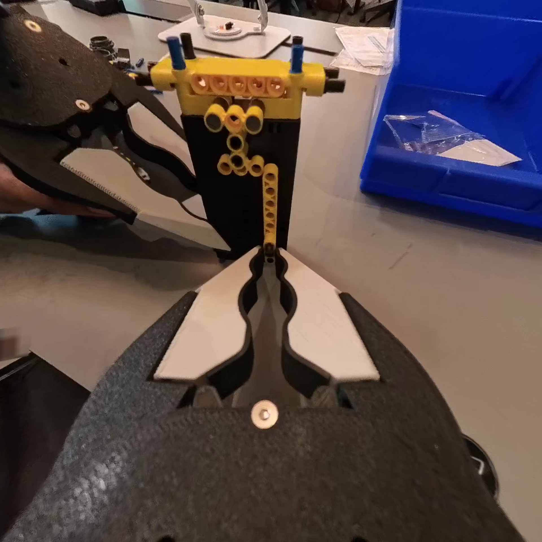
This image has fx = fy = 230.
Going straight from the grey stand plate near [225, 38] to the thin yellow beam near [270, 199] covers 19.8 inches.
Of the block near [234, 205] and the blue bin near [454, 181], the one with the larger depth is the blue bin.
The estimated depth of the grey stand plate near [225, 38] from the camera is 16.7 inches.
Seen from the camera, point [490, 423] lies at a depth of 5.3 inches.
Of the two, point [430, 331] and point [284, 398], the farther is point [430, 331].
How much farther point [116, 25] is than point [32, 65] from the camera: 14.1 inches.
